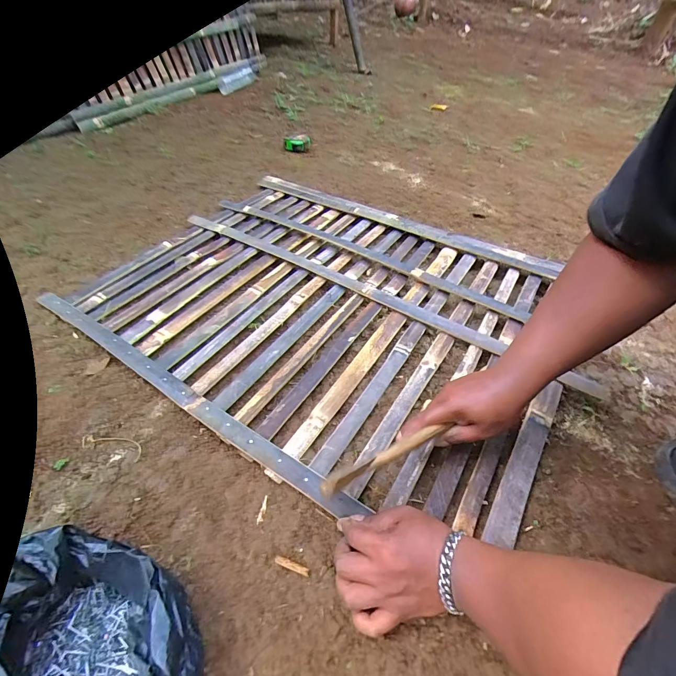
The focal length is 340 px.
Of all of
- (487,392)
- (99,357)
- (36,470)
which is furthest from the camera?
(99,357)

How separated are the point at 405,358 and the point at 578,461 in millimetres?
277

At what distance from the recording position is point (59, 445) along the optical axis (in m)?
0.469

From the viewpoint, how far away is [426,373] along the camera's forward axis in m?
0.541

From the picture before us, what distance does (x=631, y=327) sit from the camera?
343 millimetres

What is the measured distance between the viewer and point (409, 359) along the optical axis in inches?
22.72

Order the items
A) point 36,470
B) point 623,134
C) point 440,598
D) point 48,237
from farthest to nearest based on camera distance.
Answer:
1. point 623,134
2. point 48,237
3. point 36,470
4. point 440,598

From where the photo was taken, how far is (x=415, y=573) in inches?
12.81

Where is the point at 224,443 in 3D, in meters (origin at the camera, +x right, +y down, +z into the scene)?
(-0.160, 0.149, 0.475)

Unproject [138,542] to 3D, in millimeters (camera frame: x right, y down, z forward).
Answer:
(-230, 236, 390)

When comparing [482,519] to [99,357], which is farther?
[99,357]

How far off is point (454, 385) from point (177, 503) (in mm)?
373

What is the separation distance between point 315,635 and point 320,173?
1.094 metres

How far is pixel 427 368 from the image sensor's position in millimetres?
545

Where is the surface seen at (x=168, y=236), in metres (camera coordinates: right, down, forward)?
(-0.416, -0.248, 0.830)

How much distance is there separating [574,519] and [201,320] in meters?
0.641

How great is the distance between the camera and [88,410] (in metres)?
0.508

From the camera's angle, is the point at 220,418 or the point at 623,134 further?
the point at 623,134

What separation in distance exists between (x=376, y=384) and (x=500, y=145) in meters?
1.160

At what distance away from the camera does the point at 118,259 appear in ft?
2.510

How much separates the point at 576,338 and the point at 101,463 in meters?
0.594

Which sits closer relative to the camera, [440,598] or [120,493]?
[440,598]

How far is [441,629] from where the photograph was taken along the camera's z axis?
1.142ft
